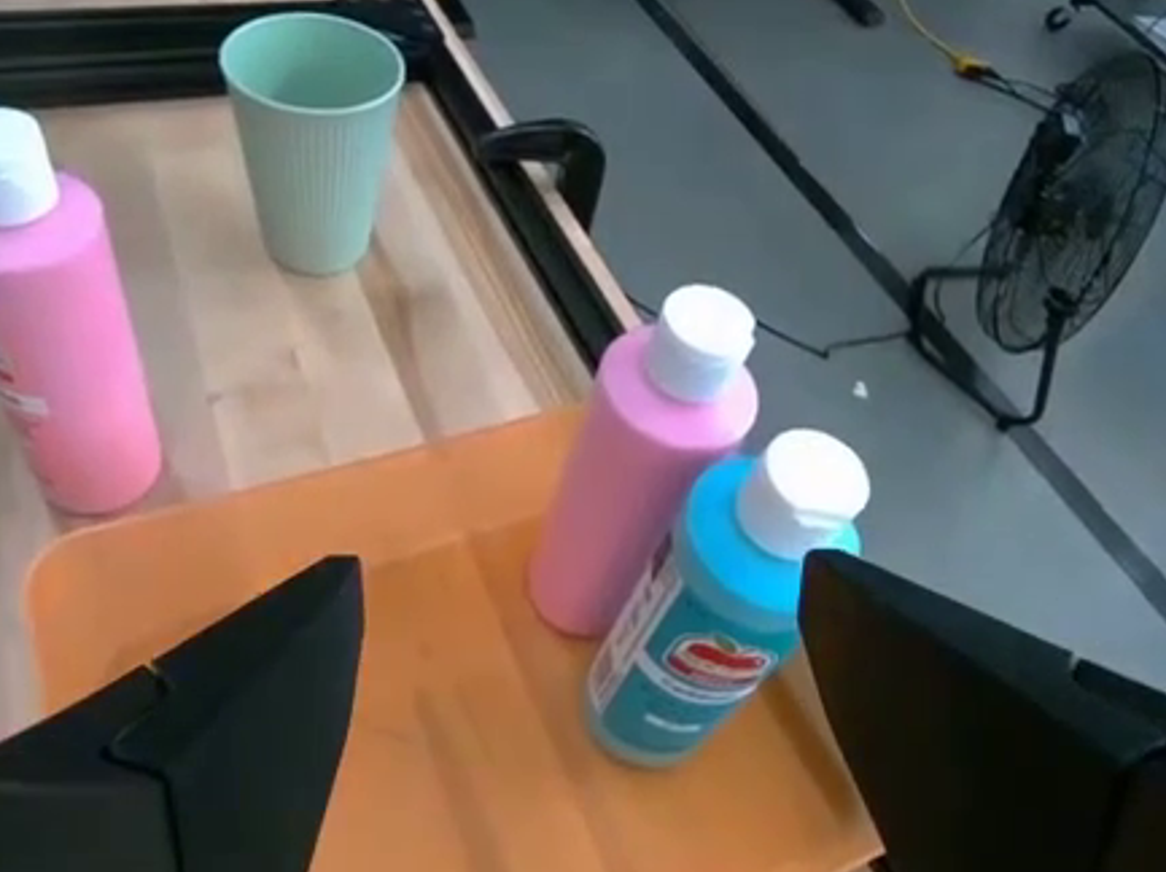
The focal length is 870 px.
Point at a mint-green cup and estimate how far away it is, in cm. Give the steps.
Location: (311, 65)
Edge pixels: (311, 14), (311, 273)
Apparent size = 273 − 14 = 259 px
True size ≈ 12.2 cm
Distance = focal length × true size ÷ apparent size = 870 × 12.2 ÷ 259 = 41.0 cm
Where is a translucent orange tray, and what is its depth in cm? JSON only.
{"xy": [488, 822], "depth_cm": 30.8}
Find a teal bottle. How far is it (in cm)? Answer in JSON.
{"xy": [704, 633], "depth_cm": 24.3}
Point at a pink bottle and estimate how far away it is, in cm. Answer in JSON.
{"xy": [17, 232], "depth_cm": 25.3}
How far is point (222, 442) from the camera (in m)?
0.39
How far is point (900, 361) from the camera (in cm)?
178.8
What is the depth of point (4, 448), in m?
0.36
